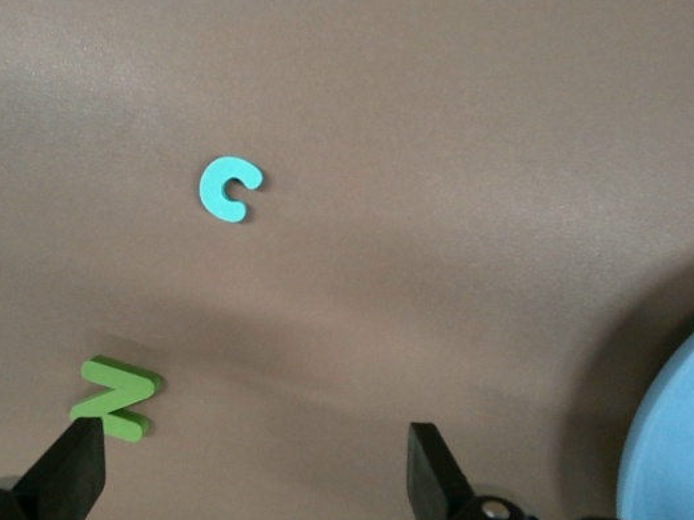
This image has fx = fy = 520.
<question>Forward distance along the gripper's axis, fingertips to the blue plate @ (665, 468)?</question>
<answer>Roughly 4.4 cm</answer>
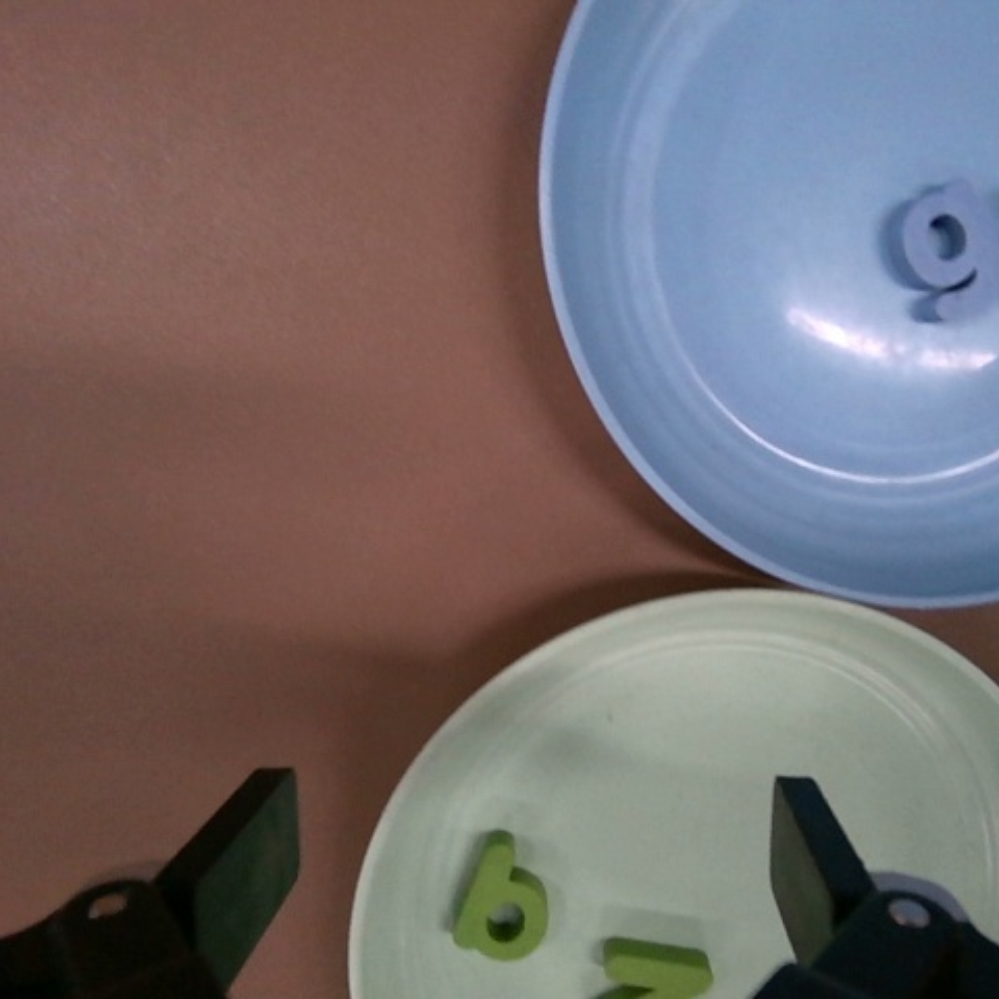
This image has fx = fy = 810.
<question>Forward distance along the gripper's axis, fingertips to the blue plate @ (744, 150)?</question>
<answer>Roughly 5.6 cm</answer>
